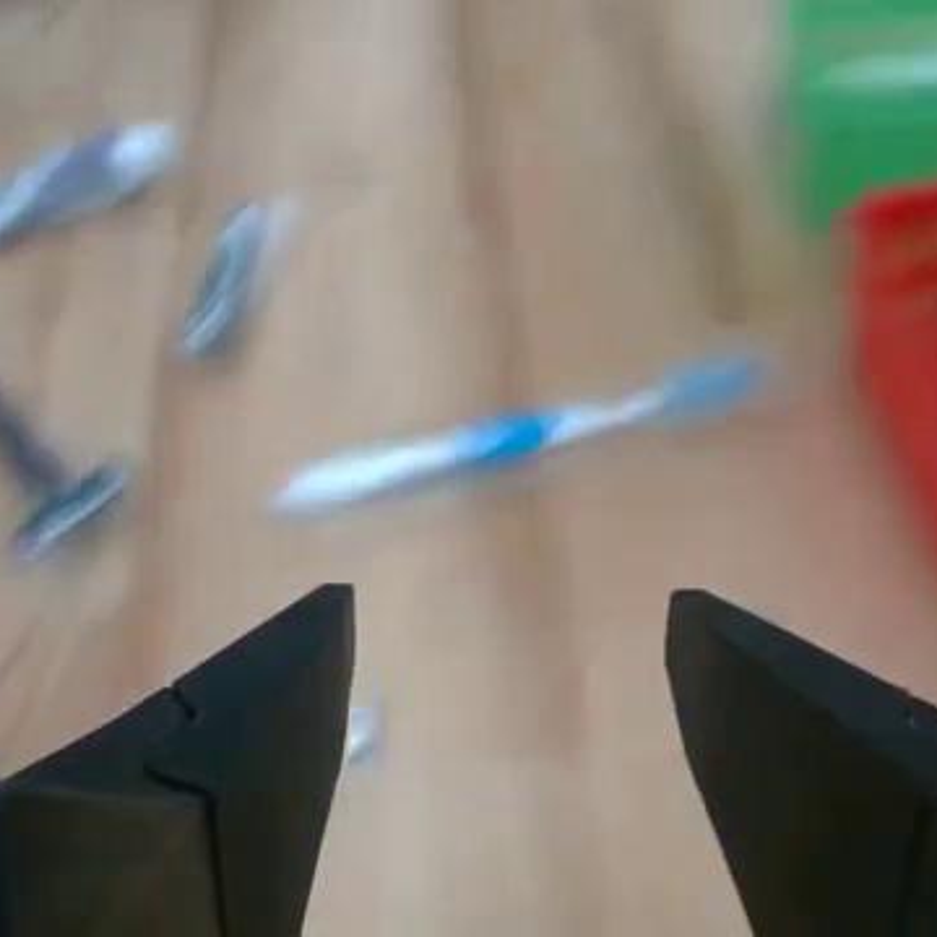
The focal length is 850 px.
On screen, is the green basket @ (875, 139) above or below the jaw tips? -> above
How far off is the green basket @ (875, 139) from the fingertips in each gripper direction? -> right by 5.2 inches; up by 2.4 inches; forward by 8.1 inches
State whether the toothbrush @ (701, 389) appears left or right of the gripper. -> right
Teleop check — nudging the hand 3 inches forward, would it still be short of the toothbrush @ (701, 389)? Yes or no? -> yes
